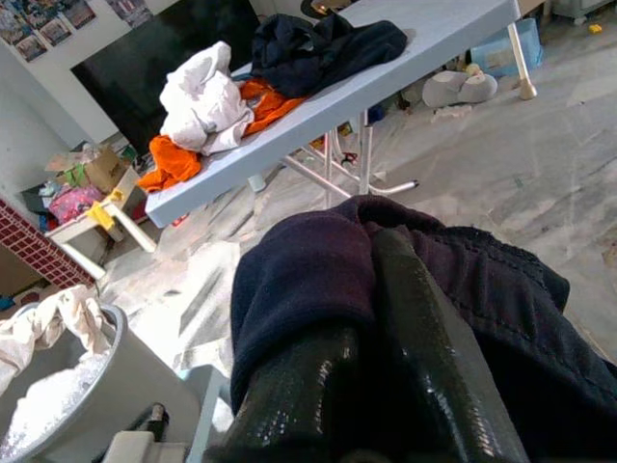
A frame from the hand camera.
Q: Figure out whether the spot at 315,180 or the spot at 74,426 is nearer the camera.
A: The nearer one is the spot at 74,426.
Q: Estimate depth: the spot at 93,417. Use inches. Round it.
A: Looks like 26 in.
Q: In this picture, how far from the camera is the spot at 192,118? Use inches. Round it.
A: About 30 in from the camera.
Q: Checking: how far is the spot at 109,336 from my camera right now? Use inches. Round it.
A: Maybe 34 in.
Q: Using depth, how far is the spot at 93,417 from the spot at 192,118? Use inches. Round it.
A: My estimate is 22 in.
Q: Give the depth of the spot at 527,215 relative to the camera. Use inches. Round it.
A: 48 in from the camera.
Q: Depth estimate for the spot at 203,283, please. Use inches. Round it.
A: 67 in or so.
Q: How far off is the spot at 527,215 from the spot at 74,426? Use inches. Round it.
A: About 50 in.
